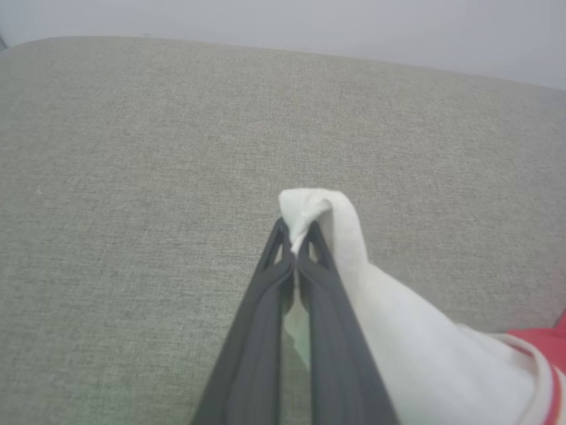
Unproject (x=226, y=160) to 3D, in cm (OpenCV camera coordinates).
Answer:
(-4.1, -3.8, 21.6)

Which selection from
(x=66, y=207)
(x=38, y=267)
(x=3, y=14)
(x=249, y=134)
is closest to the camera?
(x=38, y=267)

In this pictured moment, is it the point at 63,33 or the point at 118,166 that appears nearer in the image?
the point at 118,166

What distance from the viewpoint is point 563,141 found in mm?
254

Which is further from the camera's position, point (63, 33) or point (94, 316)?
point (63, 33)

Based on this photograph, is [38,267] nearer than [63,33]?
Yes

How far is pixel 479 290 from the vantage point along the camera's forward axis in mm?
164

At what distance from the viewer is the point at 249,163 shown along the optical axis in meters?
0.215

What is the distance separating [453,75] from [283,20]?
0.294m

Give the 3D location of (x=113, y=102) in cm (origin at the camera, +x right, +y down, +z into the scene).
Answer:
(-14.5, -9.5, 25.8)

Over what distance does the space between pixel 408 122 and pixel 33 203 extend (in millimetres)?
288

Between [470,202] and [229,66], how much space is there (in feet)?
0.882

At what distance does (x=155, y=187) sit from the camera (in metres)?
0.200

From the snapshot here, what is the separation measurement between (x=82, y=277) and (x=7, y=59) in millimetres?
317

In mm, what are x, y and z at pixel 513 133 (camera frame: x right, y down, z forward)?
(223, -77, 255)

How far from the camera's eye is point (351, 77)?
1.007 feet

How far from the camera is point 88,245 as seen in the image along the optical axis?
6.84 inches

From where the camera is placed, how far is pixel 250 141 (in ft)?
0.752

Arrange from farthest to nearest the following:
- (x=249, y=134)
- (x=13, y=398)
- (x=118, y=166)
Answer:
(x=249, y=134), (x=118, y=166), (x=13, y=398)

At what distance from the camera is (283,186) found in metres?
0.204

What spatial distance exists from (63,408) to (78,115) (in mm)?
213

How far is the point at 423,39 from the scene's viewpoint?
46.4cm

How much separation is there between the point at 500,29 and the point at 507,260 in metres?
0.486
